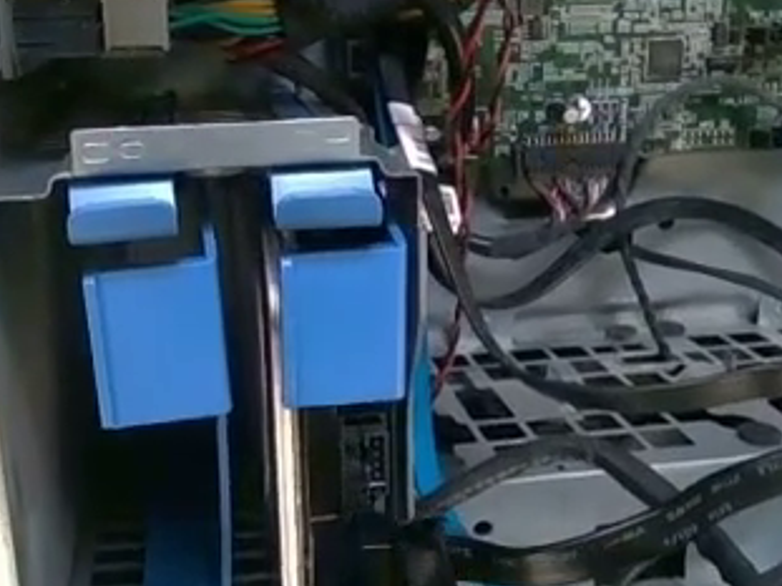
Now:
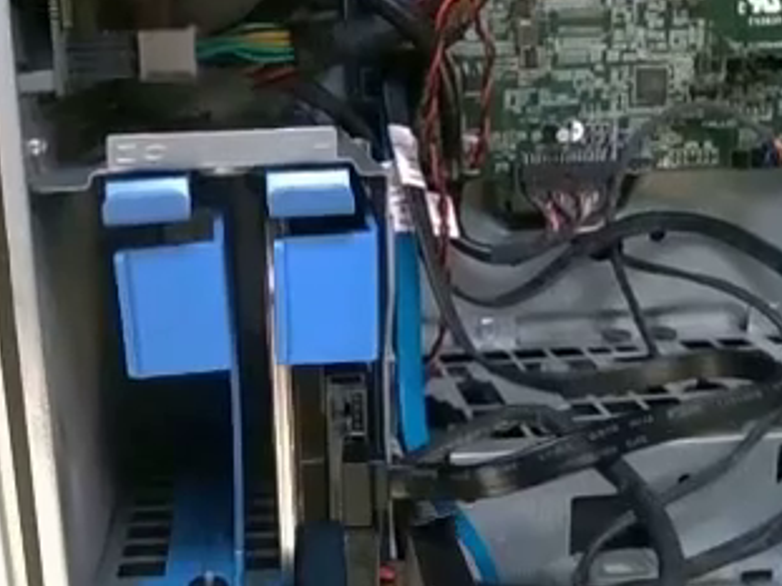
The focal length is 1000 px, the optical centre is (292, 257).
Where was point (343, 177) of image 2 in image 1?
[365, 179]
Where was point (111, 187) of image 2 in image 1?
[78, 195]
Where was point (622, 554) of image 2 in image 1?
[652, 585]
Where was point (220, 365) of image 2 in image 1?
[215, 411]
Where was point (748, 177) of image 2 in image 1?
[762, 157]
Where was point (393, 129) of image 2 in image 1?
[395, 109]
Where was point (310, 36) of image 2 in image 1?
[297, 3]
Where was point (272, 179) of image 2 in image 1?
[279, 183]
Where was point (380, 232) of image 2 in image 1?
[411, 247]
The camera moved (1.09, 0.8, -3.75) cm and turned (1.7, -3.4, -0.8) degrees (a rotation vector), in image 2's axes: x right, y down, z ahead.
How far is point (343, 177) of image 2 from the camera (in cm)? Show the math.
Same point in image 1: (365, 179)
Lens distortion: small
With the camera's turn undone = (365, 179) rotated by (-1.7, 3.4, 0.8) degrees = (426, 210)
Shift in x = 426 - 343 = 83 px
Pixels from centre = 426 - 292 = 134 px
Depth = (focal length × move right - pixels from centre × move ahead) / shift = (1000 × 1.09 - 134 × (-3.75)) / 83 = (1090 - (-502.5)) / 83 = 1592.5 / 83 = 19.2 cm
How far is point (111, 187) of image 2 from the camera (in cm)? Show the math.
Same point in image 1: (78, 195)
Lens distortion: small
With the camera's turn undone = (78, 195) rotated by (-1.7, 3.4, 0.8) degrees = (140, 223)
Shift in y = 223 - 187 = 36 px
Pixels from centre = 223 - 257 = -34 px
Depth = (focal length × move down - pixels from centre × move ahead) / shift = (1000 × 0.8 - (-34) × (-3.75)) / 36 = (800 - 127.5) / 36 = 672.5 / 36 = 18.7 cm
